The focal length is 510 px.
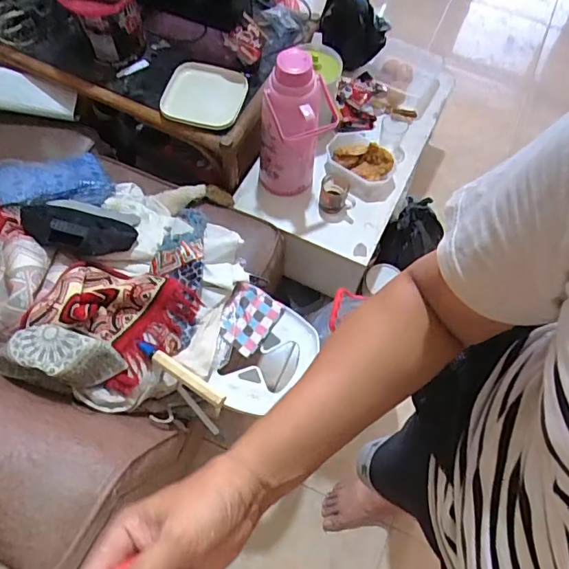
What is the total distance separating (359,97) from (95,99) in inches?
26.40

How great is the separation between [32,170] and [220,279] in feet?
1.68

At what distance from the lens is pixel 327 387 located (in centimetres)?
41.2

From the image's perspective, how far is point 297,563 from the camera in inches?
49.91

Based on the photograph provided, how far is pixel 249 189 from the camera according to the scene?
4.042 ft

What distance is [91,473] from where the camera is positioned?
0.65 metres

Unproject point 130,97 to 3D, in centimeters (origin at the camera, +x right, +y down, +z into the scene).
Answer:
(-35.7, -43.1, 117.0)

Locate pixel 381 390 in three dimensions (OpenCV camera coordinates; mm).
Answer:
(79, 87, 415)

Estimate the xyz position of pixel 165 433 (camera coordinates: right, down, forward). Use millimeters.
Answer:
(-202, 255, 863)

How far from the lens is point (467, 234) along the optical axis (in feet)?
1.17

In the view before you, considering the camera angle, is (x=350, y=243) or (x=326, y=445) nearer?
(x=326, y=445)

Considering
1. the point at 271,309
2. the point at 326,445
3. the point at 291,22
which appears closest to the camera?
the point at 326,445

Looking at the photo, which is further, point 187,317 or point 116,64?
point 116,64

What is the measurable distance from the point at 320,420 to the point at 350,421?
25 mm

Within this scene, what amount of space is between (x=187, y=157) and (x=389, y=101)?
569mm

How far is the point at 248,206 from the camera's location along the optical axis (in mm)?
1231

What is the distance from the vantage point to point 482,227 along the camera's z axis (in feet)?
1.12

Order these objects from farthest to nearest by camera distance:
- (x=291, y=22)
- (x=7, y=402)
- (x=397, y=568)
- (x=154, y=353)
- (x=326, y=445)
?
(x=291, y=22) → (x=397, y=568) → (x=154, y=353) → (x=7, y=402) → (x=326, y=445)

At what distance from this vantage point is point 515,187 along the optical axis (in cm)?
31.5

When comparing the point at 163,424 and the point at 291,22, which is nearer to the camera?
the point at 163,424

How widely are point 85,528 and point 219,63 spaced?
3.308 ft

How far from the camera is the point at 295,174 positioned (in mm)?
1212

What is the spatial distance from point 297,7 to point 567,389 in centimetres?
149.3
